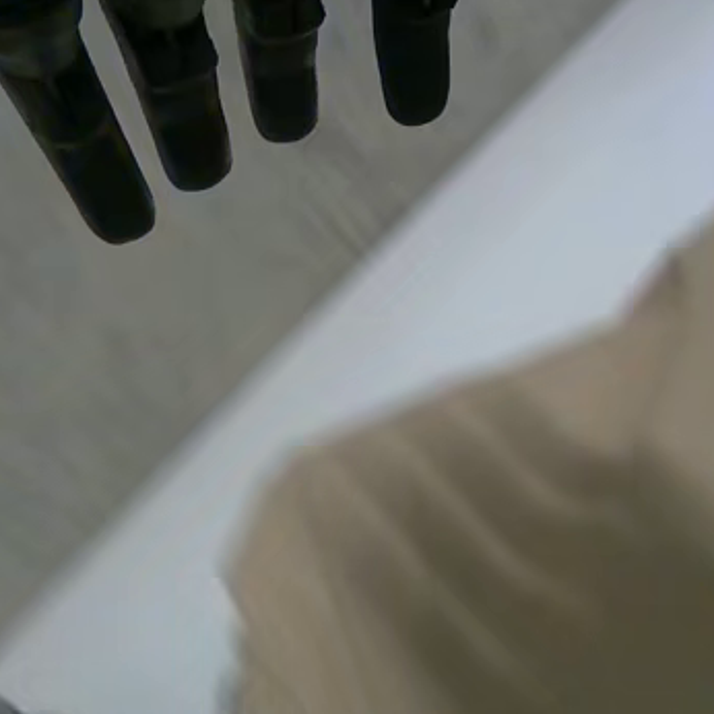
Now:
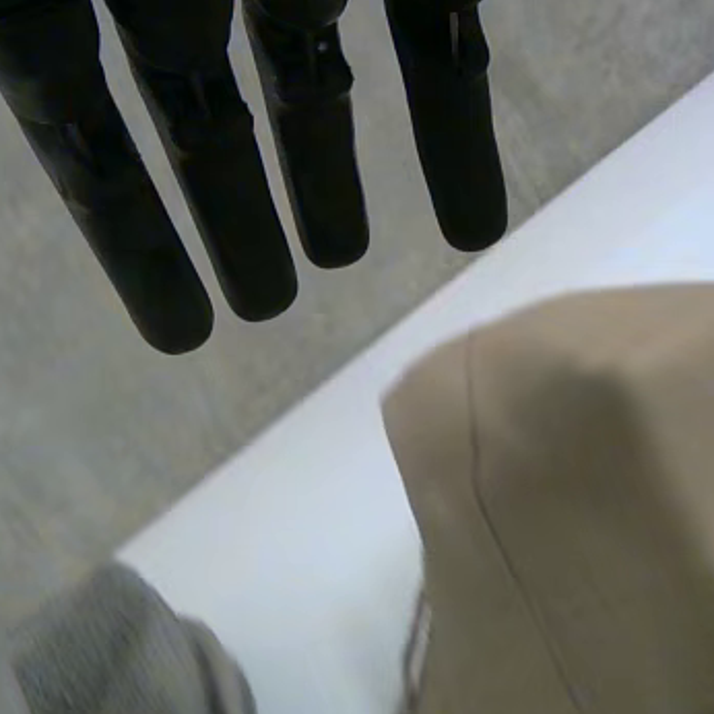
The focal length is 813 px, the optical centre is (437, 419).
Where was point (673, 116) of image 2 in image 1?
[481, 157]
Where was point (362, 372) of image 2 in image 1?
[219, 437]
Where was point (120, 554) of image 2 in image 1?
[8, 644]
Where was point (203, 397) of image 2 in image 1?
[68, 481]
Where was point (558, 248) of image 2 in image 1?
[382, 302]
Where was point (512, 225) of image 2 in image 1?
[347, 275]
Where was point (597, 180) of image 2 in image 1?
[417, 227]
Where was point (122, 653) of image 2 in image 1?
out of view
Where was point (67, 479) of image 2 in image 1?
out of view
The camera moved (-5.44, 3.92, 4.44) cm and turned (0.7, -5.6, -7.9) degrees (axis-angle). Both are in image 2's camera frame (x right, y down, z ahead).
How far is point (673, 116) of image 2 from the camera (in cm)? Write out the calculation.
In image 1: (481, 157)
Lens distortion: small
Corrected for the turn = (481, 157) rotated by (-0.7, 5.6, 7.9) degrees = (596, 179)
Shift in x = 596 - 673 = -77 px
Pixels from centre = 596 - 437 = 159 px
Depth = (focal length * move right - pixels from centre * move ahead) / shift = (813 * (-5.44) - 159 * 4.44) / (-77) = (-4422.72 - 705.96) / (-77) = -5128.68 / (-77) = 66.6 cm
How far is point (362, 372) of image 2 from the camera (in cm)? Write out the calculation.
In image 1: (219, 437)
Lens distortion: small
Corrected for the turn = (219, 437) rotated by (-0.7, 5.6, 7.9) degrees = (301, 422)
Shift in x = 301 - 362 = -61 px
Pixels from centre = 301 - 437 = -136 px
Depth = (focal length * move right - pixels from centre * move ahead) / shift = (813 * (-5.44) - (-136) * 4.44) / (-61) = (-4422.72 - (-603.84)) / (-61) = -3818.88 / (-61) = 62.6 cm
